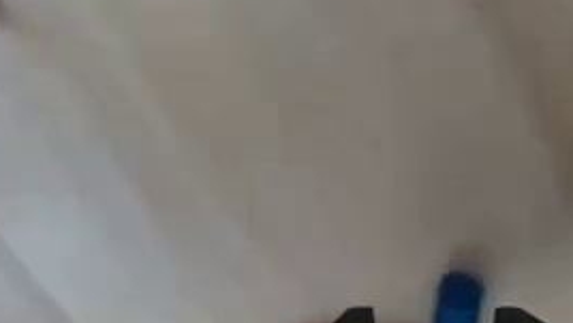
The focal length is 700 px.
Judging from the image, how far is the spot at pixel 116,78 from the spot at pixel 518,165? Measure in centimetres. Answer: 6.6
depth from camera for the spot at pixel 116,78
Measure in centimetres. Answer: 11.9
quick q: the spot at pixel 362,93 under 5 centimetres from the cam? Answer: No
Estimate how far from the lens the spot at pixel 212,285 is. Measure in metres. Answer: 0.129
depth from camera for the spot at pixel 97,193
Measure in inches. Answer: 5.0
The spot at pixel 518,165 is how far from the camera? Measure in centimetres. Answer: 10.6
